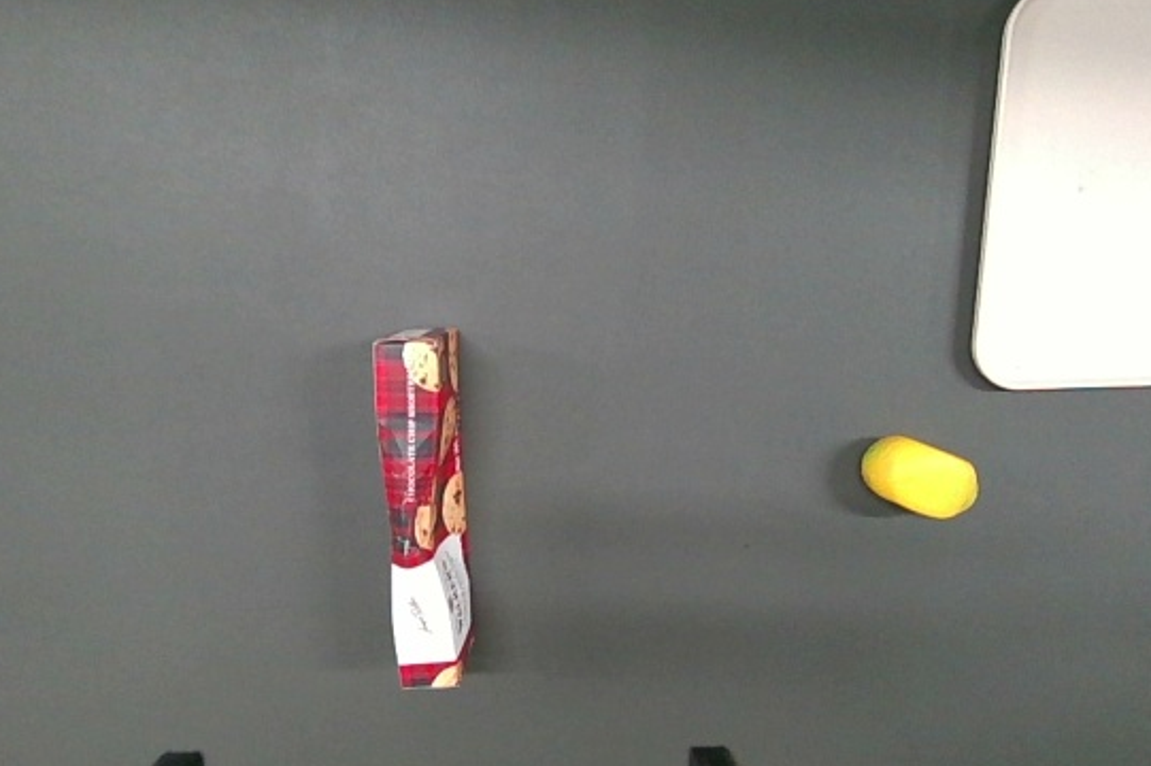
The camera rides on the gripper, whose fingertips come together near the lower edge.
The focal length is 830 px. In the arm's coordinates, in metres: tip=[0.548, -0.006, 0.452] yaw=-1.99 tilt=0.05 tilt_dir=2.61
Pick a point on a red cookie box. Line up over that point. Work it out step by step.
Red cookie box: pixel (418, 411)
Going straight down, the gripper lands at: (484, 428)
Error right in the image ≈ -0.035 m
Error up in the image ≈ 0.029 m
Image right, in the arm's axes = (cos(yaw), sin(yaw)) = (cos(-1.99), sin(-1.99)) = (-0.407, -0.913)
Image up, in the arm's axes = (-sin(yaw), cos(yaw)) = (0.913, -0.407)
Move = error right × image right + error up × image up = -0.035 × (-0.407, -0.913) + 0.029 × (0.913, -0.407) = (0.041, 0.020) m
Target = tip + move = (0.548, -0.006) + (0.041, 0.020) = (0.589, 0.014) m
Length of the move = √(0.041² + 0.020²) = 0.046 m
Lined up before moving (within 0.02 m)? 0.046 ≥ 0.02, so no
